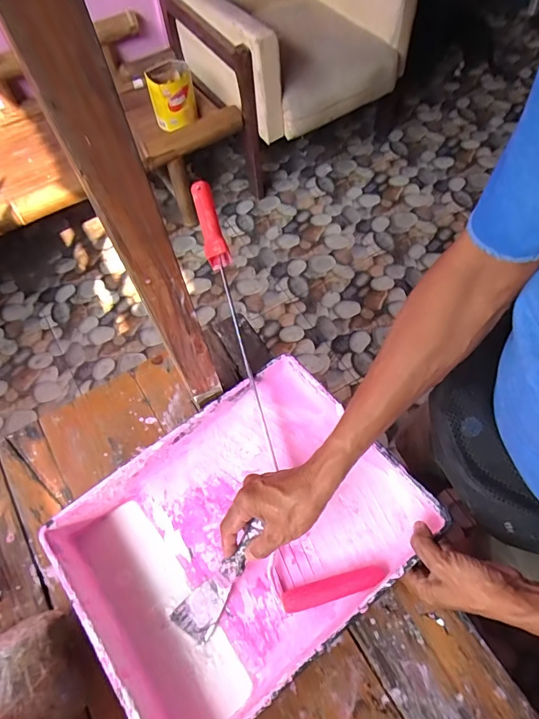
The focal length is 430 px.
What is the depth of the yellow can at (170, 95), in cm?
151.5
